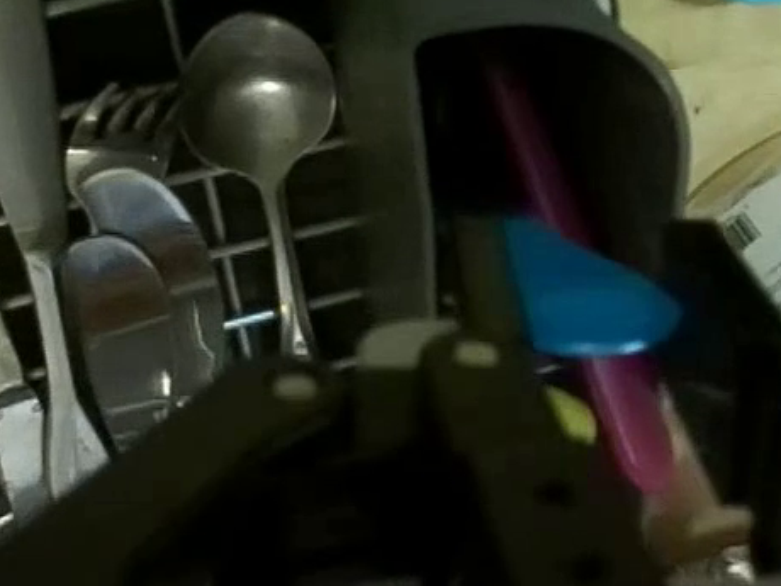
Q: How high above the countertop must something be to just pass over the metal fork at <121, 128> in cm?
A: 5.9
